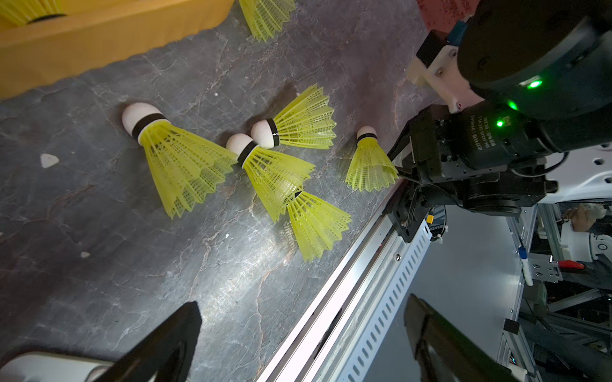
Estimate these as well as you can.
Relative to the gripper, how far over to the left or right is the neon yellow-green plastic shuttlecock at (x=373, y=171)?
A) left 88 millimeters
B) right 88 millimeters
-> B)
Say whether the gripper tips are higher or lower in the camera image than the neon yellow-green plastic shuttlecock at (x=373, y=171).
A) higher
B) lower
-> B)
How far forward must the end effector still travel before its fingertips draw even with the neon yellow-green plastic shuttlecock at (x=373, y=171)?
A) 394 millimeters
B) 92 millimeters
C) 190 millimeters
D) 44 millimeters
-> C)
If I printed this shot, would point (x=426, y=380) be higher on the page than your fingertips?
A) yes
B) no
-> B)
